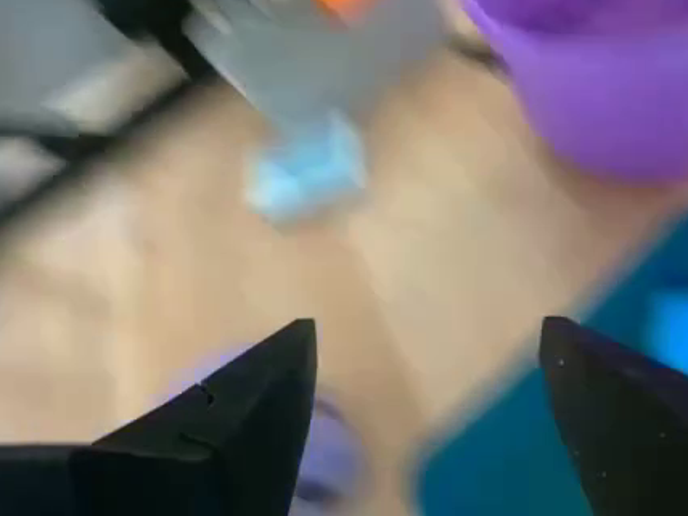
lateral move to align with the purple bucket near (655, 47) (centimeters; count right as positive) = 9.5
the teal bin near (497, 479) side-to-side offset from the jaws (centimeters; positive means right) = 4.9
the purple bucket near (655, 47) distance from viewpoint (centimeters) = 19.6
the teal bin near (497, 479) approach depth from the gripper tips (centimeters) = 10.4
